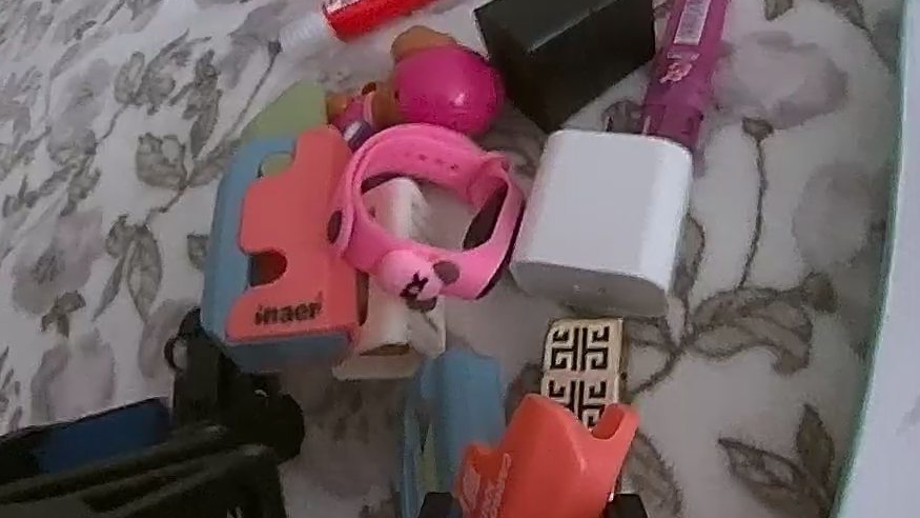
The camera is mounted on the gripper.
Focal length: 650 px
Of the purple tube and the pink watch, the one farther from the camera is the purple tube.
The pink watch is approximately 5cm in width.
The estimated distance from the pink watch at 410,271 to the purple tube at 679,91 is 11cm.
